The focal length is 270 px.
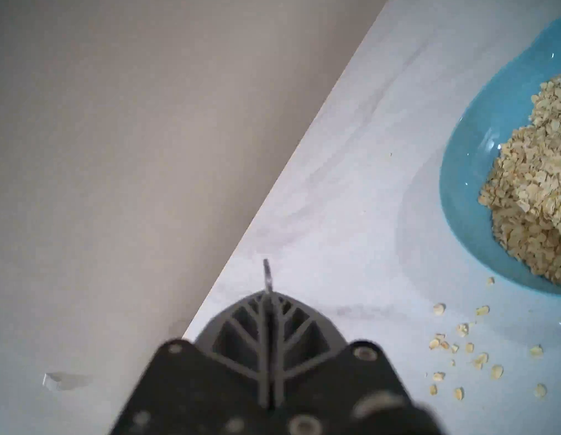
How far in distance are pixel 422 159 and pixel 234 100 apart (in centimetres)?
69.2

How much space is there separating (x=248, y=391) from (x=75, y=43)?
1031mm

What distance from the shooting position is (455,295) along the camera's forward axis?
8.01 inches

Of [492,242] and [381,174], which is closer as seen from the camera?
[492,242]

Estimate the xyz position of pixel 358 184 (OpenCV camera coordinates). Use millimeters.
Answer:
(120, -51, 410)

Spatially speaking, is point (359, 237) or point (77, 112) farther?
point (77, 112)

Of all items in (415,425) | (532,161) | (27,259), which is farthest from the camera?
(27,259)

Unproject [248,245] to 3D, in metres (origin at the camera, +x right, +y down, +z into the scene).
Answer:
(-0.089, 0.078, 0.736)

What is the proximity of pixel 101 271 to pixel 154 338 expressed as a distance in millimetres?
334

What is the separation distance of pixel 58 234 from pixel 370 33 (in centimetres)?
116.3

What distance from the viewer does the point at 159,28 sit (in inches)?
28.72

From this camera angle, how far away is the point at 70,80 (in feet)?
2.287

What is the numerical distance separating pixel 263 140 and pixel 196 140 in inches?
8.64

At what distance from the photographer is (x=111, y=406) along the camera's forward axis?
1016 millimetres

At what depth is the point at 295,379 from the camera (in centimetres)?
6.8

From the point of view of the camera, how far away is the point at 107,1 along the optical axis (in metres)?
0.660

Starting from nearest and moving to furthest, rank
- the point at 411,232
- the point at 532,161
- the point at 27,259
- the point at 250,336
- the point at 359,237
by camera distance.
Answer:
the point at 250,336
the point at 532,161
the point at 411,232
the point at 359,237
the point at 27,259

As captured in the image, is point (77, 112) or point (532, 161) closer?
point (532, 161)

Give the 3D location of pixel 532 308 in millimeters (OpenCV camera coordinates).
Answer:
(165, 59, 148)

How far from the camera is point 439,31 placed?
1.336 ft

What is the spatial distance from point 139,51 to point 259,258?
0.712 meters

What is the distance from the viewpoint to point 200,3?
73.8cm

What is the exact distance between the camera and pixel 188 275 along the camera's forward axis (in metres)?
0.958
